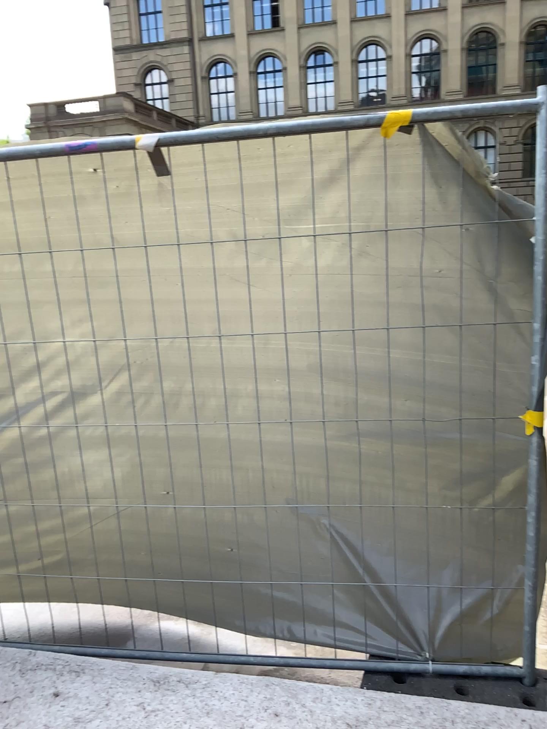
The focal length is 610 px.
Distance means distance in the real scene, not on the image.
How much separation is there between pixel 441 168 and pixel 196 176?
29.4 inches

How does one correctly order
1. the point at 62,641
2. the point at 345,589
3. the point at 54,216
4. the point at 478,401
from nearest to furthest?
the point at 478,401 → the point at 54,216 → the point at 345,589 → the point at 62,641

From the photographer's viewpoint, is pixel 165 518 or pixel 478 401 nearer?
pixel 478 401

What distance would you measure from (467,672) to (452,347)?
1.11 meters

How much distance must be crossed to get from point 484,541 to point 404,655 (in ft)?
1.62

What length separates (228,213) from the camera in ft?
6.54

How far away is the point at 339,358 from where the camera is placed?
214 cm

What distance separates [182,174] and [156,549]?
1.58 m

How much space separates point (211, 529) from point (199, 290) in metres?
1.04

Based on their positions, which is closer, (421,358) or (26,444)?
(421,358)

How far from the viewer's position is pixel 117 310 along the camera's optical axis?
2281 millimetres

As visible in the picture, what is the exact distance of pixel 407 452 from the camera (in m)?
2.17

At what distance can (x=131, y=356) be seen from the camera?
2361 millimetres

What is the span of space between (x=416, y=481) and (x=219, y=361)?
0.85 meters

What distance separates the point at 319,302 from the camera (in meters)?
2.08

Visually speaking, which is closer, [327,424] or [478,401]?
[478,401]

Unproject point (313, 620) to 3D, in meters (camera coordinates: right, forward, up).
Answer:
(0.15, 2.34, -1.00)

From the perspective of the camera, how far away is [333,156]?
181 centimetres

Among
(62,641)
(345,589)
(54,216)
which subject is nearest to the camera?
(54,216)

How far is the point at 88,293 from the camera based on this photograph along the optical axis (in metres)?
2.27

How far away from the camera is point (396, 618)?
7.24 ft

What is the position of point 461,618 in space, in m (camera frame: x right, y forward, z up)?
(0.66, 2.14, -0.90)

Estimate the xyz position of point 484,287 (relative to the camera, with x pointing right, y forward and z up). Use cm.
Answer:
(64, 184, 23)
